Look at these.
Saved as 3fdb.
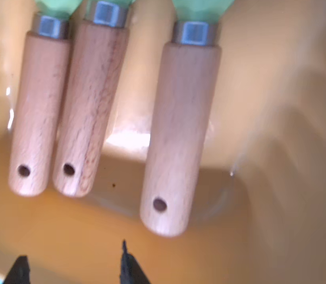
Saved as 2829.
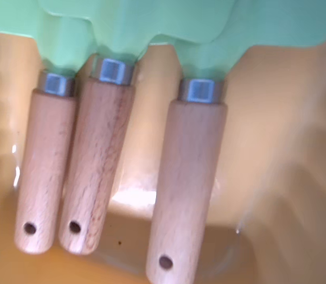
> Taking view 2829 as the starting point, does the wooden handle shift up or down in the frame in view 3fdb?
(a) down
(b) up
(b) up
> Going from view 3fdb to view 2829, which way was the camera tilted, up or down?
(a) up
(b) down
(a) up
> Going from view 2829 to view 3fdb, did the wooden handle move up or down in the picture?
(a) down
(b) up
(b) up
